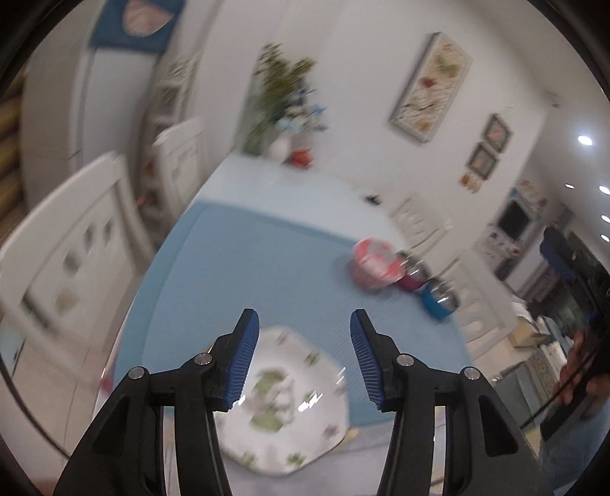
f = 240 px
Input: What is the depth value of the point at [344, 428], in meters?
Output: The camera is 0.226 meters from the point at [344, 428].
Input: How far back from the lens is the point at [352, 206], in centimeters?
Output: It's 95.7 centimeters away.
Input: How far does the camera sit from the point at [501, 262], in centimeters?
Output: About 366.3 centimeters.
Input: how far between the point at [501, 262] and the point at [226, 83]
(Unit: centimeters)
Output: About 549.1 centimeters, straight-line.
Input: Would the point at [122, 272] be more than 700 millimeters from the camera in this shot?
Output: no
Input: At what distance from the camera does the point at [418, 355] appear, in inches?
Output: Maybe 16.6 inches.
